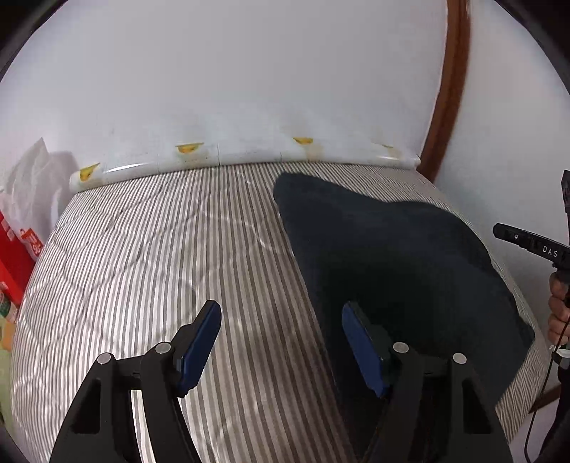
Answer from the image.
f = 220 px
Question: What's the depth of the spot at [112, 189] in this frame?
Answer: 33.6cm

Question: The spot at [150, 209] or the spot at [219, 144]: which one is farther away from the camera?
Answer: the spot at [219, 144]

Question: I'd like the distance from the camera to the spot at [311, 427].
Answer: 12.7cm

